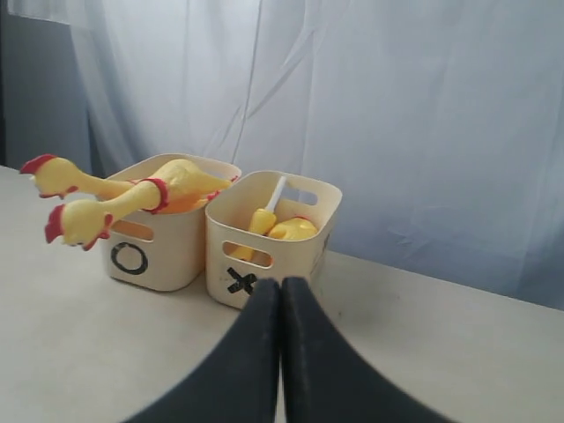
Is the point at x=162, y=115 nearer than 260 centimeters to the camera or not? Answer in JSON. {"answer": true}
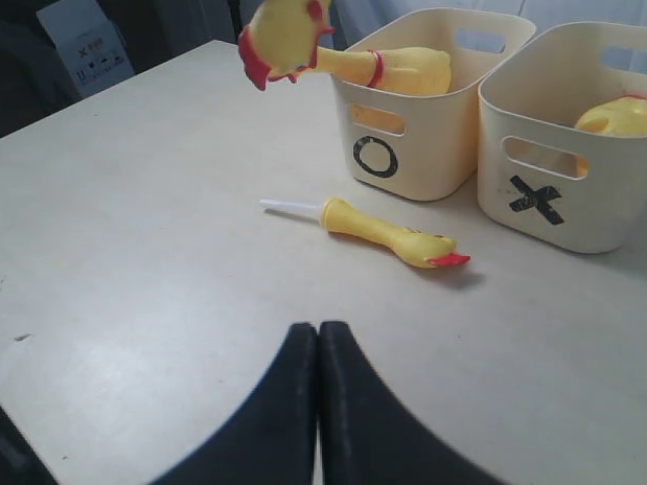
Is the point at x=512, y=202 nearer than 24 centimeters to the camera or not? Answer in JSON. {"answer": false}
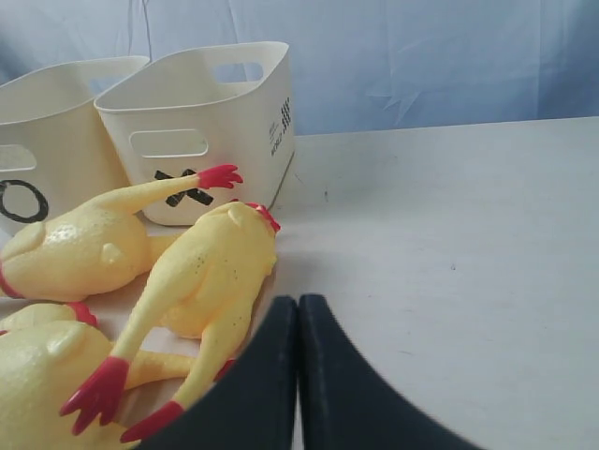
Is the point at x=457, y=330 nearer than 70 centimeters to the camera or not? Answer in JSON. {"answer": true}
